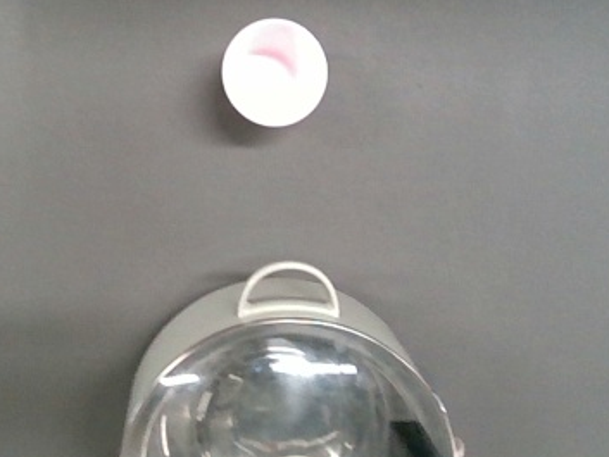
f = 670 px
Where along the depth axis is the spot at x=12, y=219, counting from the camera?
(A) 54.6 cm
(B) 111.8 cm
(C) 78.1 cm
A
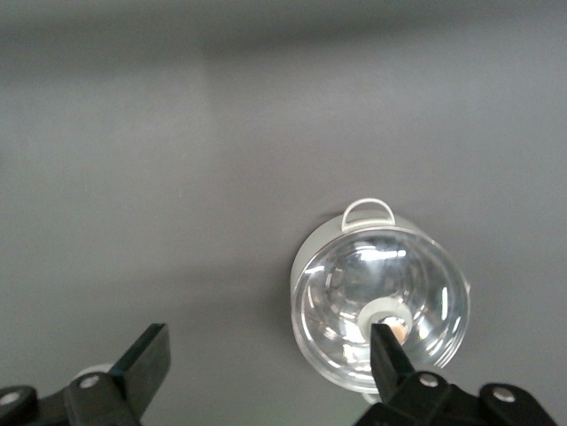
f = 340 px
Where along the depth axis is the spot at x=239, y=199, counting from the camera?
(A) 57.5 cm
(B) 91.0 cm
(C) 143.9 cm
A
